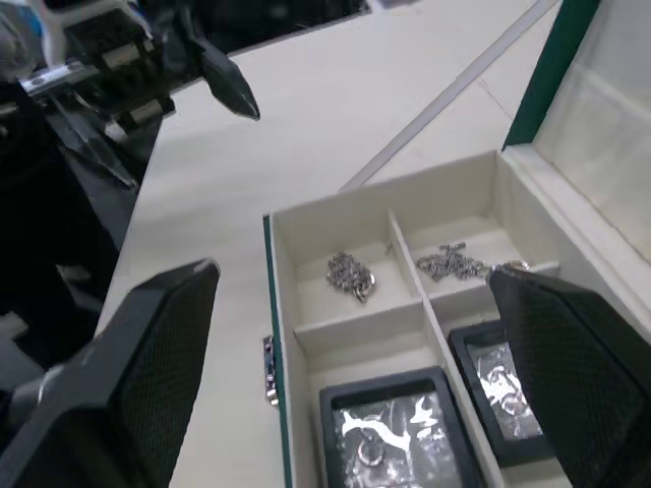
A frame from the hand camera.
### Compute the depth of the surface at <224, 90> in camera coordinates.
215 mm

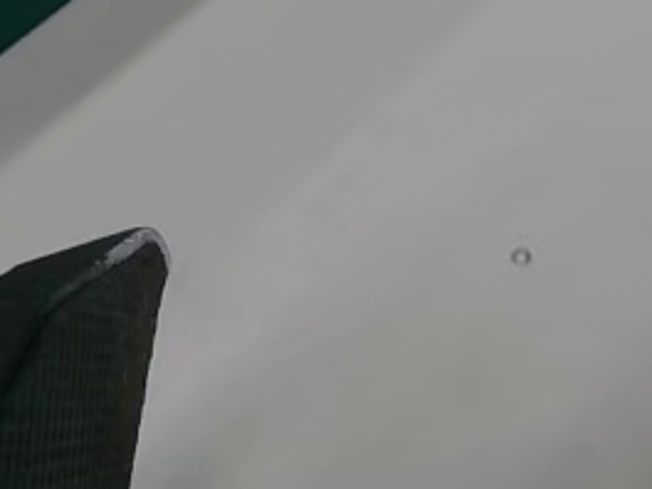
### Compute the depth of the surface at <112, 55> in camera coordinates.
207 mm

